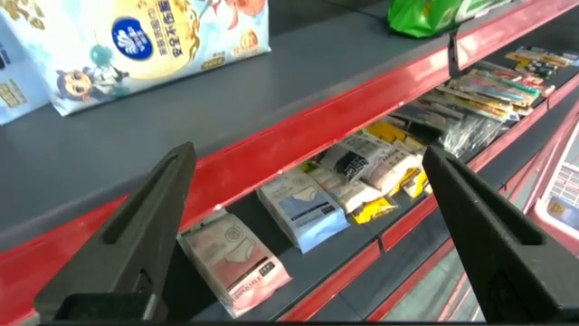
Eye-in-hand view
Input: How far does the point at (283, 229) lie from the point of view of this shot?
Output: ~587 millimeters
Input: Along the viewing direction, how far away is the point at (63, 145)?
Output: ~213 millimeters
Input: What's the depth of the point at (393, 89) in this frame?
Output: ~291 millimeters
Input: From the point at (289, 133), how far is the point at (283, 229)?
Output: ~384 millimeters
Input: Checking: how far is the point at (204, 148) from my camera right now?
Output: ~203 millimeters
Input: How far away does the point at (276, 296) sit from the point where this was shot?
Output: ~520 millimeters
